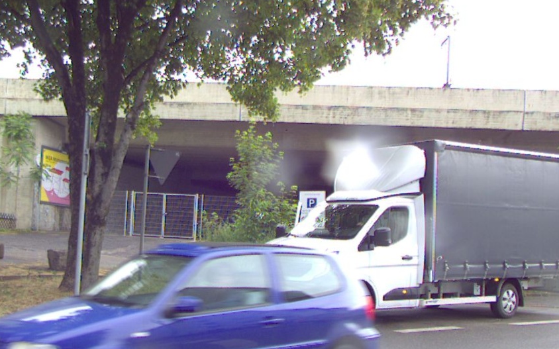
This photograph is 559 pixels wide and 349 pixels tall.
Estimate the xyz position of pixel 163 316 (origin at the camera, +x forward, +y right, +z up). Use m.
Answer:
(4.98, -0.90, -1.06)

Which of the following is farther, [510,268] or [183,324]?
[510,268]

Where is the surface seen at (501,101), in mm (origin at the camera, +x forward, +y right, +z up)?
(31849, 9644, 3029)

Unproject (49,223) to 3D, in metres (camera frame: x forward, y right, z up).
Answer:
(32.50, -11.95, -2.39)

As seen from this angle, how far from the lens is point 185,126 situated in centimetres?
3378

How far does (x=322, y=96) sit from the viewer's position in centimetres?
3156

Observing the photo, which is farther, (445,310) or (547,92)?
(547,92)

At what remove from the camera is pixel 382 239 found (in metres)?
11.6

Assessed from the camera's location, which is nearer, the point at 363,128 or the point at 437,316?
the point at 437,316

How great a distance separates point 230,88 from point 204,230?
8524 mm

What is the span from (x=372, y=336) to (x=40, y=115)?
28716 mm

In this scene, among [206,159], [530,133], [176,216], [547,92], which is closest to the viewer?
[547,92]

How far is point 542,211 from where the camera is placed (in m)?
14.8

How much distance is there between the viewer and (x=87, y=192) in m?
11.6

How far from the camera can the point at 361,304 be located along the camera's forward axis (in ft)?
20.6

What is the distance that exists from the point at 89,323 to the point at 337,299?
7.58ft

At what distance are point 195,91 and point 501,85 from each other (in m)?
13.7

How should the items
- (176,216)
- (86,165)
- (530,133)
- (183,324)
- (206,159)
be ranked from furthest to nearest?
(176,216) > (206,159) > (530,133) > (86,165) > (183,324)

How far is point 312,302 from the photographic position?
5.94 metres

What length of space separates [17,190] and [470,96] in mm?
21743

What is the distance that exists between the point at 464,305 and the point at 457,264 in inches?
81.9

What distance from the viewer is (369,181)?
12.6 metres

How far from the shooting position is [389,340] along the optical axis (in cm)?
651
